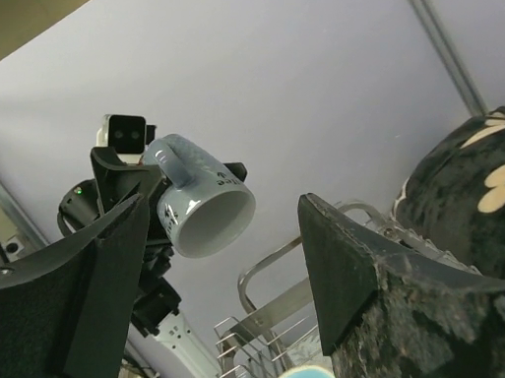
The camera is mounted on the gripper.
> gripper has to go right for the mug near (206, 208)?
No
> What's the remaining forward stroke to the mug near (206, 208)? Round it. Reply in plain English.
For the fingertips to be even with the mug near (206, 208), the arm must advance 6 centimeters.
